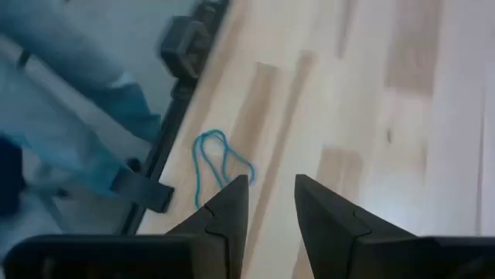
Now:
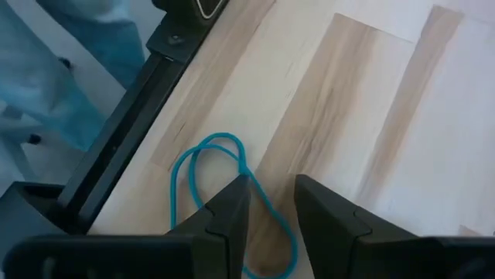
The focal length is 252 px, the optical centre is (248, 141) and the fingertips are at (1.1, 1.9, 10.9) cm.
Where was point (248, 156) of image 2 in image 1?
[226, 138]
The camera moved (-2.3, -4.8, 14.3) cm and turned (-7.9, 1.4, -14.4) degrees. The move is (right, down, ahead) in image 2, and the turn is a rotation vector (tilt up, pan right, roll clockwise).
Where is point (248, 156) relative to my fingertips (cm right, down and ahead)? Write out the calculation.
In image 1: (226, 138)
Lens distortion: small
Corrected for the turn = (226, 138) rotated by (7.9, -1.4, 14.4) degrees = (225, 97)
Parallax in y = 97 − 156 = -59 px
Pixels from centre = 97 − 141 = -44 px
Depth = (focal length × move down − pixels from centre × move ahead) ÷ parallax = (252 × (-4.8) − (-44) × 14.3) ÷ (-59) = (-1209.6 − (-629.2)) ÷ (-59) = -580.4 ÷ (-59) = 9.8 cm
Right of the camera = (x − centre x) × depth ÷ focal length = (248 − 248) × 9.8 ÷ 252 = 0.0 cm
Down from the camera = (y − centre y) × depth ÷ focal length = (156 − 141) × 9.8 ÷ 252 = 0.6 cm
Offset = (right, down, depth) − fingertips = (0.0, 0.6, 9.8) − (1.1, 1.9, 10.9) = (-1.1, -1.3, -1.1) cm
Between the fingers? maybe
